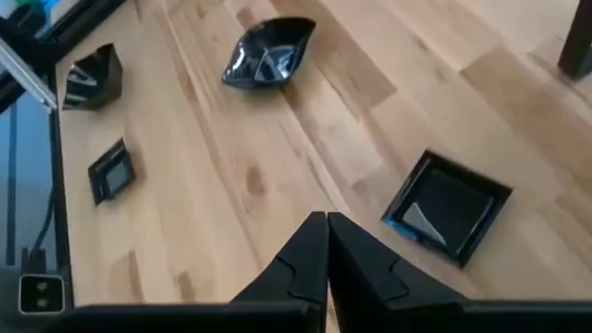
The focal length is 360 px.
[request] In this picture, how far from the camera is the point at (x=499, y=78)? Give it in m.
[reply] It's roughly 0.267m from the lens.
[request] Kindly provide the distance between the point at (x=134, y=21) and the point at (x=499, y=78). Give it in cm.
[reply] roughly 50.8cm
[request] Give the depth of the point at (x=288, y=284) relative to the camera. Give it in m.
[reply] Estimated at 0.063m.
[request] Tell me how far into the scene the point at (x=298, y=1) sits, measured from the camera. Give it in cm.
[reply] Roughly 39.7cm from the viewpoint.
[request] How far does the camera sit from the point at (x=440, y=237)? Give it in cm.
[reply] Estimated at 24.3cm.
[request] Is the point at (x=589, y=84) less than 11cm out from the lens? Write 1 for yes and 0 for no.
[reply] 0
